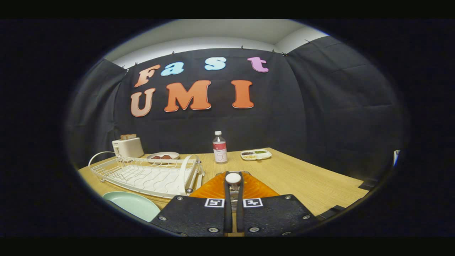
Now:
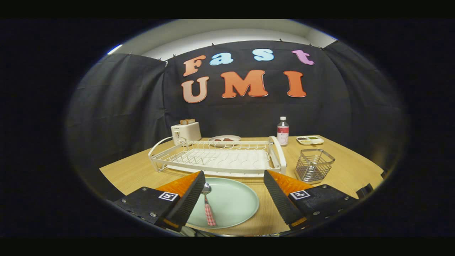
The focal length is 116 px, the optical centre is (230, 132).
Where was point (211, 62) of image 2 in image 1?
[162, 73]
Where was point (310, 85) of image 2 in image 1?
[259, 94]
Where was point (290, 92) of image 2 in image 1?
[236, 103]
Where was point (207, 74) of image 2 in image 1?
[154, 85]
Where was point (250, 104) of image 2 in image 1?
[193, 117]
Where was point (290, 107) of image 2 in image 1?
[235, 119]
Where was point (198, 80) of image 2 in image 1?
[145, 92]
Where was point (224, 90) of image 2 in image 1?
[167, 103]
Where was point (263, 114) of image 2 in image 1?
[205, 128]
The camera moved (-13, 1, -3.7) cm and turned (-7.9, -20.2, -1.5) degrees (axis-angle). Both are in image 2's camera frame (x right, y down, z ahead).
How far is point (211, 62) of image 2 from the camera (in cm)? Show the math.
Match in image 1: (162, 73)
Lens distortion: too large to triangulate
Estimated depth ≈ 82.3 cm
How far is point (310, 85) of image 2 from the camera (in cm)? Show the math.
Match in image 1: (259, 94)
Lens distortion: too large to triangulate
Estimated depth ≈ 66.0 cm
